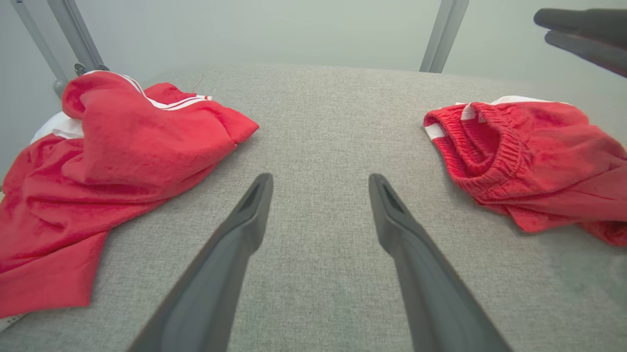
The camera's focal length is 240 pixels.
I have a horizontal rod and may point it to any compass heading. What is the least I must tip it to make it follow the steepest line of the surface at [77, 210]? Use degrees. 10 degrees
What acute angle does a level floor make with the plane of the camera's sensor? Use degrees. 39 degrees
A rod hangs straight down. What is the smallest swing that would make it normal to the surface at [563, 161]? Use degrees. 27 degrees
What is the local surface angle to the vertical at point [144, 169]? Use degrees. 28 degrees
